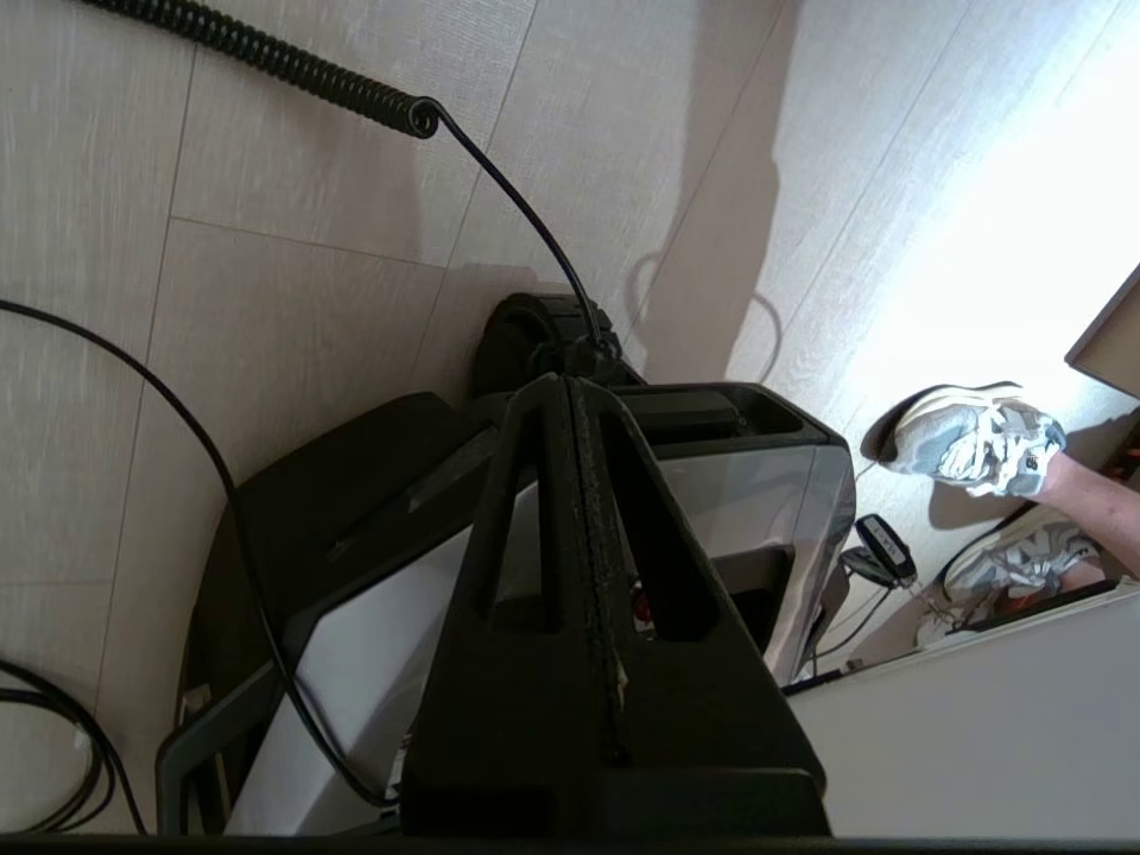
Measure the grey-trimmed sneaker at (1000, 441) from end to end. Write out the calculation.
Physical size ≈ 19.6 cm
Opposite edges: (905, 413), (1052, 457)
Size in the image = √((1052 − 905)² + (457 − 413)²) = 153 px
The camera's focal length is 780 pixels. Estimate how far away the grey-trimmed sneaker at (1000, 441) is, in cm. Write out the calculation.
Depth = focal length × physical size / size in the image = 780 × 19.6 / 153 = 99.9 cm
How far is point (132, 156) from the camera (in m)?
0.48
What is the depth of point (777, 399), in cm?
53.6
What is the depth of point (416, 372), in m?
0.65
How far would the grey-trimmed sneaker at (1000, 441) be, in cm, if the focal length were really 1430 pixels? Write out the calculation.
Depth = focal length × physical size / size in the image = 1430 × 19.6 / 153 = 183.2 cm
